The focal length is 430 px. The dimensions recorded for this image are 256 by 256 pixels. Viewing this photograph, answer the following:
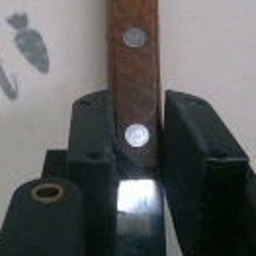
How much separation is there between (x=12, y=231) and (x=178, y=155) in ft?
0.129

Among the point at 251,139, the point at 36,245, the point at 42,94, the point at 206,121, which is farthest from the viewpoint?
the point at 251,139

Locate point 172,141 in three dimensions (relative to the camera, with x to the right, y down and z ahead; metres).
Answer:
(0.009, 0.003, 0.092)

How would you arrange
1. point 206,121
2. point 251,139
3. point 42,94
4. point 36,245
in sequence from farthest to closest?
point 251,139, point 42,94, point 206,121, point 36,245

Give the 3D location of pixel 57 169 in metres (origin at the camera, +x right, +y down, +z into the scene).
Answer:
(-0.015, 0.008, 0.086)

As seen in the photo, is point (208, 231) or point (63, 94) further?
point (63, 94)

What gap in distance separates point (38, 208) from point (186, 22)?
10.0 cm

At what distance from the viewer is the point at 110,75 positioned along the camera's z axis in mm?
102

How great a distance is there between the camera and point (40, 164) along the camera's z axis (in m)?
0.110

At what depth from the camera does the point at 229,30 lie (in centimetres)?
15.3

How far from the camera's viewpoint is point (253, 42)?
0.155m

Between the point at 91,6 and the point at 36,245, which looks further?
the point at 91,6

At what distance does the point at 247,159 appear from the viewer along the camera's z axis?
0.076 metres

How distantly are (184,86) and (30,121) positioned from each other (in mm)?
52

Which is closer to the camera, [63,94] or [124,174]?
[124,174]

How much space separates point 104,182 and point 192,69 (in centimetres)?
7.5

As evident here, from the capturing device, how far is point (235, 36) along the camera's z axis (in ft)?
0.503

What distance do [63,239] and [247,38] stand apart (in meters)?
0.118

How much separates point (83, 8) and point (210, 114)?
0.063 meters

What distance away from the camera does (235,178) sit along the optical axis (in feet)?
0.250

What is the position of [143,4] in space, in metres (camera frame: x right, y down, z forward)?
(0.004, -0.031, 0.108)

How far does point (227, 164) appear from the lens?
7.5 cm

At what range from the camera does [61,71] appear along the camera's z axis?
122 mm
